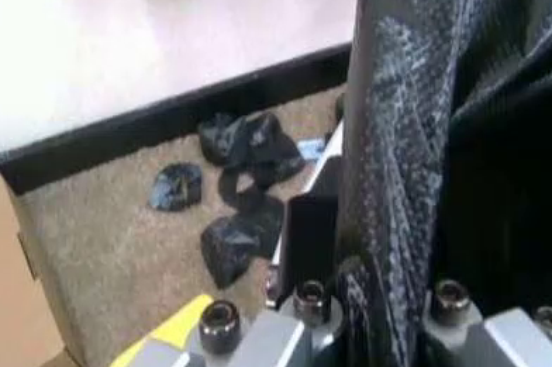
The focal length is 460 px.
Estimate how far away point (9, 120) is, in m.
0.486
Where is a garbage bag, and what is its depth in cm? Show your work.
Location: (179, 182)
Opposite edges: (154, 187), (200, 187)
Span in pixels = 200 - 154 = 46 px
True span ≈ 5.6 cm
Distance = focal length * true span / span in pixels = 460 * 5.6 / 46 = 56.0 cm
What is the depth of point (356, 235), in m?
0.097
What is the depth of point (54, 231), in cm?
52.5
